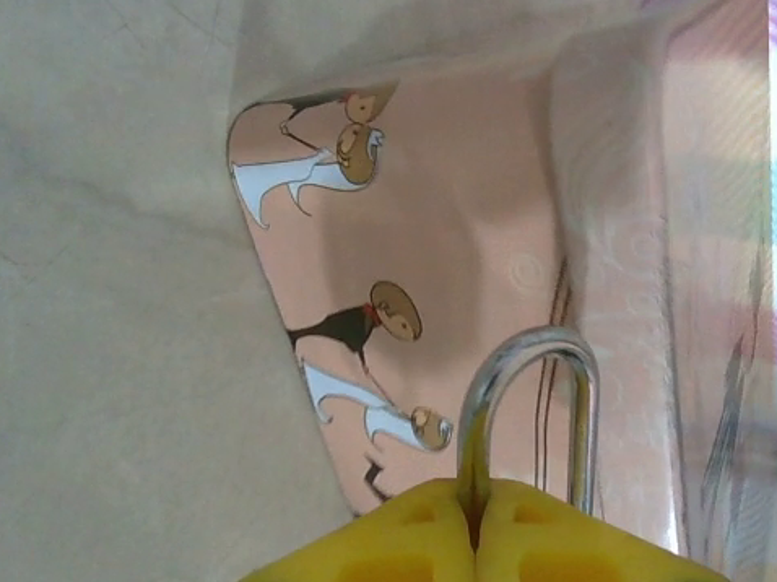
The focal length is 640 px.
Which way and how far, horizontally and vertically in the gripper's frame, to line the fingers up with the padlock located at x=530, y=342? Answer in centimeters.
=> Right 0.8 centimeters, up 2.7 centimeters.
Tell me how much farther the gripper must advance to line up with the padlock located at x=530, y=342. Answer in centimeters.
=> 0.6 centimeters.
